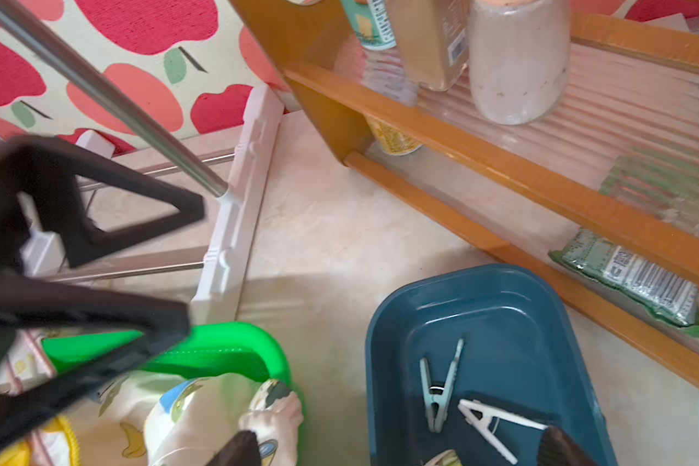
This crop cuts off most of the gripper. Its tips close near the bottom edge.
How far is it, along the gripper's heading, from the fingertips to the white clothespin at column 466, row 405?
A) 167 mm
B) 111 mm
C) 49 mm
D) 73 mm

A

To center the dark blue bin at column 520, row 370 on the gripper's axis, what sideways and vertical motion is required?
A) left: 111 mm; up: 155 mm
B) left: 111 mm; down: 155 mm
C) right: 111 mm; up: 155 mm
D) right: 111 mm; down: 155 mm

D

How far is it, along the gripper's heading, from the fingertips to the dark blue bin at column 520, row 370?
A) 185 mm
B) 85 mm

A

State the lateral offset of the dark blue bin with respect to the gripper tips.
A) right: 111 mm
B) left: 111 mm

A

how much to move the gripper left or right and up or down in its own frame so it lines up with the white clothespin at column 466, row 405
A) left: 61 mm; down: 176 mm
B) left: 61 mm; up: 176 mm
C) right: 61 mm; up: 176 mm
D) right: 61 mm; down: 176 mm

D

